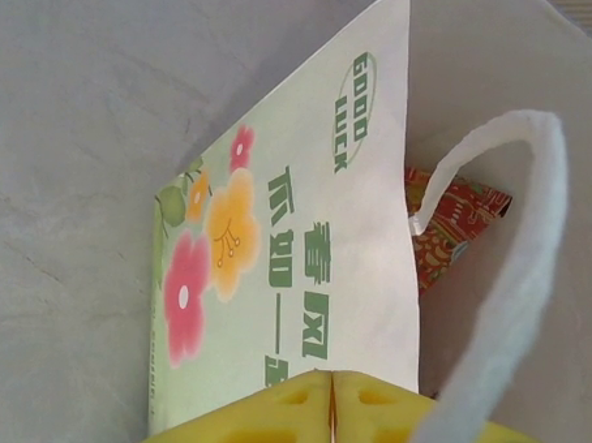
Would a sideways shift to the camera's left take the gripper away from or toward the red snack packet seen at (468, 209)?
away from
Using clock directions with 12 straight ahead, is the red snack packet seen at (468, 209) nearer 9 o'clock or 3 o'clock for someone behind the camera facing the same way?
3 o'clock
